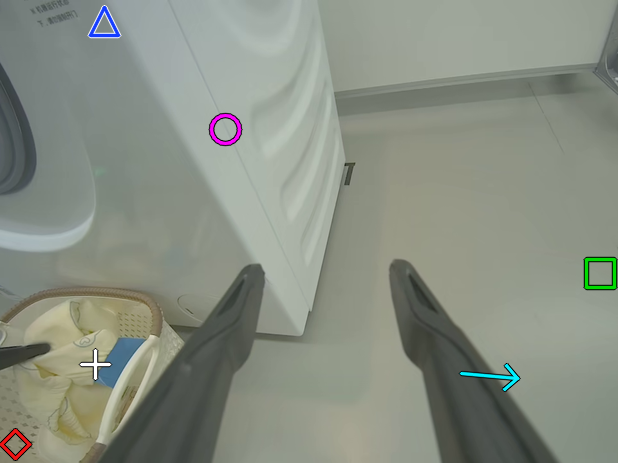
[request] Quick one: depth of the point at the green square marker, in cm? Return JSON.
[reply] {"answer_cm": 42.9}
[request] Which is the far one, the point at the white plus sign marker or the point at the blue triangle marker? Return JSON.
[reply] {"answer": "point at the white plus sign marker"}
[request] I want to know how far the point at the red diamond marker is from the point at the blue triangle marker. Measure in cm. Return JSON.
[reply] {"answer_cm": 58.7}
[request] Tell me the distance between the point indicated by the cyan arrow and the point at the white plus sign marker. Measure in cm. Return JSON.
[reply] {"answer_cm": 51.4}
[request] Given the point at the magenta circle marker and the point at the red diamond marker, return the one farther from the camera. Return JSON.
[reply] {"answer": "point at the red diamond marker"}
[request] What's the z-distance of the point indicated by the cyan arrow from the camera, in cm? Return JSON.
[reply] {"answer_cm": 37.3}
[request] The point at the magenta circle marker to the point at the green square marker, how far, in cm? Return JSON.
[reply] {"answer_cm": 54.7}
